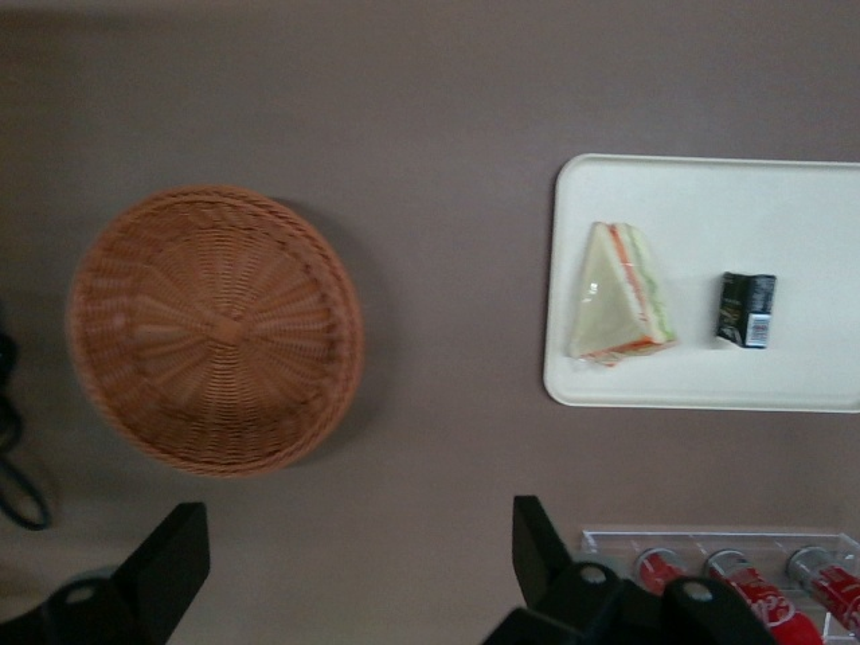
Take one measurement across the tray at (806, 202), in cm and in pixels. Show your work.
Physical size ~ 26.5 cm
Edge pixels: (700, 408), (707, 159)
Size in pixels = sqrt((707 - 700)**2 + (408 - 159)**2) = 249 px
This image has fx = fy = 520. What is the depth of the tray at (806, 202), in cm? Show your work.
Distance from the camera = focal length * physical size / size in pixels = 520 * 26.5 / 249 = 55.3 cm
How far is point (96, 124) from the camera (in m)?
0.535
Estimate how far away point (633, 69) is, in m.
0.525
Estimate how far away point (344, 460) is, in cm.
58.6
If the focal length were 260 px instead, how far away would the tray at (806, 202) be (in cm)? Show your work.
Distance from the camera = focal length * physical size / size in pixels = 260 * 26.5 / 249 = 27.7 cm
